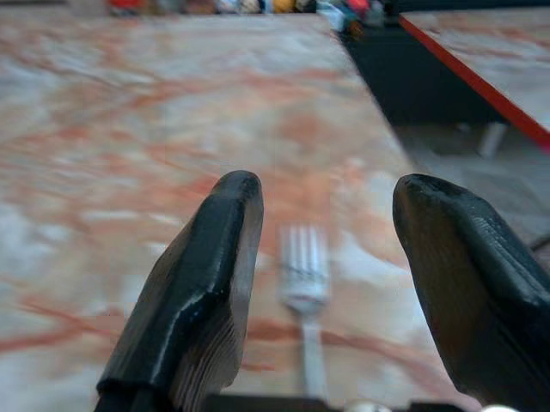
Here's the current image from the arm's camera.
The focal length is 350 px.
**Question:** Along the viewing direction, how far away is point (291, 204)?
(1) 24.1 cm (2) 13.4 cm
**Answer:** 1

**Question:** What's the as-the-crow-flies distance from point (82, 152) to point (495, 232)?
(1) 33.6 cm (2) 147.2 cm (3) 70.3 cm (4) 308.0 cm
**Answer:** 1

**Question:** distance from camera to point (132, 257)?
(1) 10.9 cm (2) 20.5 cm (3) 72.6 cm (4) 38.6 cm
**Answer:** 2

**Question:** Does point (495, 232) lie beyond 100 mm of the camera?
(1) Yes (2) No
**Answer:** 2

